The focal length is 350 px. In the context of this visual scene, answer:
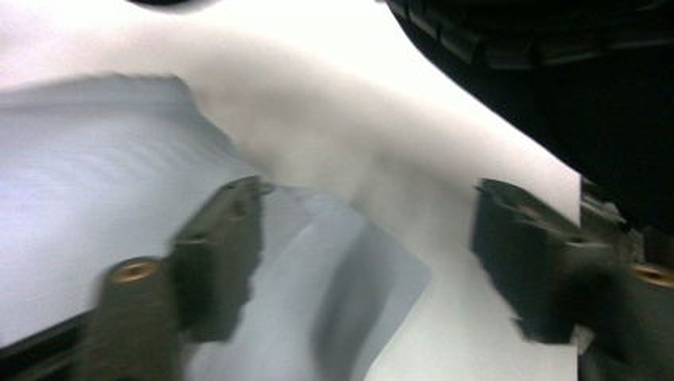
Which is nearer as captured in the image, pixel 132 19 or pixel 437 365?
pixel 437 365

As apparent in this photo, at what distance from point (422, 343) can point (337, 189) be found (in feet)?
0.280

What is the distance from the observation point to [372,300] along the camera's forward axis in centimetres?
16.0

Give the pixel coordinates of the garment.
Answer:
(318,310)

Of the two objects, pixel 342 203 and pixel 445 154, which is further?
pixel 445 154

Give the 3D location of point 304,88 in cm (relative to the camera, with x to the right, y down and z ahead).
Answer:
(-2.1, -6.6, 22.1)

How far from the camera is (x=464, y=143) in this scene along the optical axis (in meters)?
0.224

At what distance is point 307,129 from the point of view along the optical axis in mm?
204

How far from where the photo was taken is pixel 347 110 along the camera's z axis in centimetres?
21.8

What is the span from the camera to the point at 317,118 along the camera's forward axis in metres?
0.210

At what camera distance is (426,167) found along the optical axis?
0.207m

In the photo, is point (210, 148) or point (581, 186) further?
point (581, 186)

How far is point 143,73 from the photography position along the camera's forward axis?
0.202 meters

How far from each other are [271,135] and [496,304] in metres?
0.149

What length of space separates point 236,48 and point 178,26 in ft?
0.135

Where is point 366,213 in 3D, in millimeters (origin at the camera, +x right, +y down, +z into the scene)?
(15, 12, 183)

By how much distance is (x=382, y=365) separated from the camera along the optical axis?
147mm

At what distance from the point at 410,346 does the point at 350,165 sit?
0.320 ft
